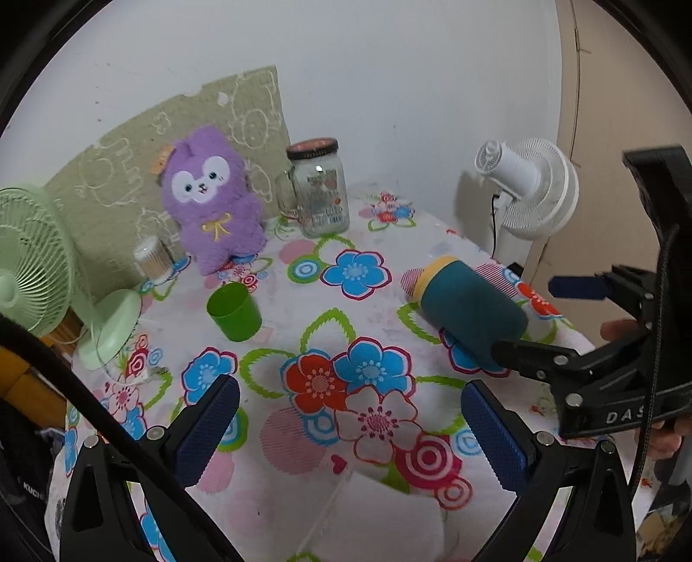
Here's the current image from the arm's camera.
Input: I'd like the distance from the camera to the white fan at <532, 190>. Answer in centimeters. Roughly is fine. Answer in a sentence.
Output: From the viewpoint of this photo, the white fan at <532, 190> is 50 cm away.
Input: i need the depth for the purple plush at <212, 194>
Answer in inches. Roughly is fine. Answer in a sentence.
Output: The purple plush at <212, 194> is at a depth of 13 in.
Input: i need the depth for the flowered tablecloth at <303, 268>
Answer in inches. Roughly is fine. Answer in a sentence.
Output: The flowered tablecloth at <303, 268> lies at roughly 14 in from the camera.
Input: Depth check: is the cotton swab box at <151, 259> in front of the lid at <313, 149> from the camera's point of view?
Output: No.
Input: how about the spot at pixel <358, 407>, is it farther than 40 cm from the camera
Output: No.
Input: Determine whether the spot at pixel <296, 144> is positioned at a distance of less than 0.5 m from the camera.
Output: Yes.
